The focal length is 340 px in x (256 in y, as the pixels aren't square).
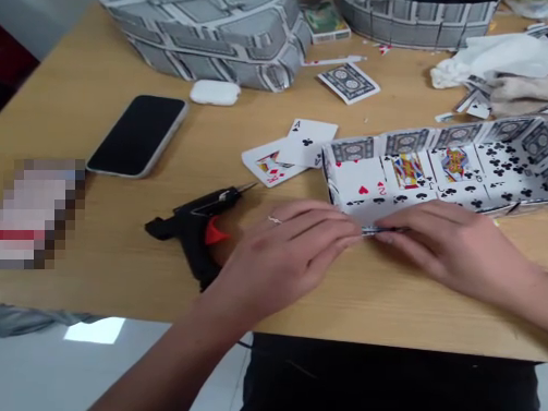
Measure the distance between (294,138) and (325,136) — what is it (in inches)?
1.51

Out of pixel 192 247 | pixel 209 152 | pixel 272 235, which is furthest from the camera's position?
pixel 209 152

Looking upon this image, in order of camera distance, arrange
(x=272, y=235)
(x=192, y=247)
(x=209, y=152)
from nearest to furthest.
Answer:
(x=272, y=235) < (x=192, y=247) < (x=209, y=152)

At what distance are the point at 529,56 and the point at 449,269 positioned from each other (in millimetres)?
402

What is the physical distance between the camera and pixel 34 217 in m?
0.495

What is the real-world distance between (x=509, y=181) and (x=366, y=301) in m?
0.243

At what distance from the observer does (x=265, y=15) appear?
0.389 metres

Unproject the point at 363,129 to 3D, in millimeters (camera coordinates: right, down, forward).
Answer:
(118, -132, 425)

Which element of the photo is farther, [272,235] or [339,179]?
[339,179]

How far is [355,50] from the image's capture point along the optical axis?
48.6cm

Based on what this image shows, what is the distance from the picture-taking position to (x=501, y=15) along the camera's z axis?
0.447m

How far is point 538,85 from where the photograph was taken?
12.84 inches

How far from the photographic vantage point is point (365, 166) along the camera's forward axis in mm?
395

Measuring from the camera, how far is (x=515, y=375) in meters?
0.354

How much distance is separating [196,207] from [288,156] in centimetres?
12.8

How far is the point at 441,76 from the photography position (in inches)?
15.78

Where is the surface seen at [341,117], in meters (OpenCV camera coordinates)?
(0.091, -0.154, 0.436)

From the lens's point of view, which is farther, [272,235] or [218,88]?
[218,88]

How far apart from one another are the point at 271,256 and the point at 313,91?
12.96 inches

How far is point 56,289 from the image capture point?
0.442m

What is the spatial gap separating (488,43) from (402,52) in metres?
0.120

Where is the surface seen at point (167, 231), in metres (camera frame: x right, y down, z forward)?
(-0.102, 0.035, 0.403)
